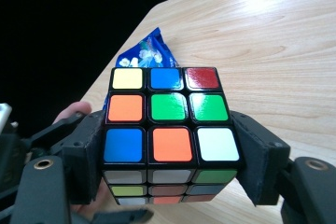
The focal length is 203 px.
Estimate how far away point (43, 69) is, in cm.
75.9
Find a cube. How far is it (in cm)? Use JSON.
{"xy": [168, 135], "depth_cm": 8.5}
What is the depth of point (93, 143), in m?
0.075
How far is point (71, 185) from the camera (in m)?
0.070
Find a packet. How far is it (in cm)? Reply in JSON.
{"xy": [147, 53], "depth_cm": 37.8}
